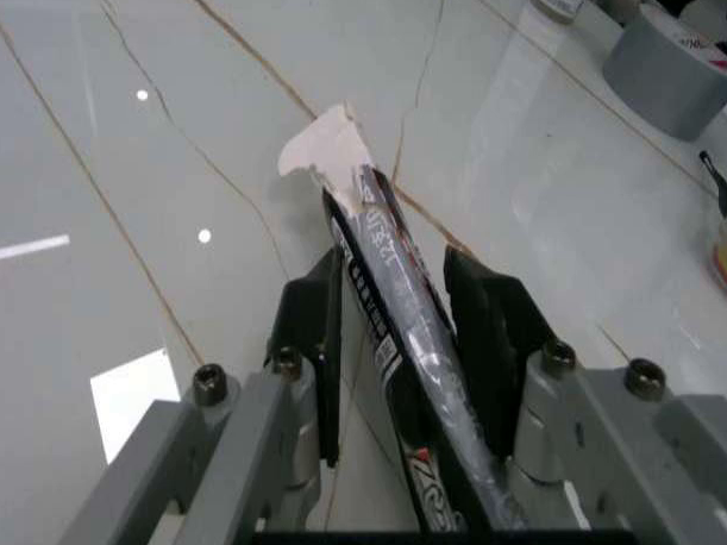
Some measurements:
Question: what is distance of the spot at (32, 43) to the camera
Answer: approximately 0.139 m

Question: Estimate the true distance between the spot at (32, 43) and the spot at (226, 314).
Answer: approximately 0.116 m

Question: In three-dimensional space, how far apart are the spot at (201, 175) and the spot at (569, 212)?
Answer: approximately 0.179 m

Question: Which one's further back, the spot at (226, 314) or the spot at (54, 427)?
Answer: the spot at (226, 314)

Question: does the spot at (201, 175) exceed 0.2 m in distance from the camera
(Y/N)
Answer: N

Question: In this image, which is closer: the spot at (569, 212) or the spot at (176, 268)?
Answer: the spot at (176, 268)

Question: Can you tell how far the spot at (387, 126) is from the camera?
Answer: approximately 0.188 m

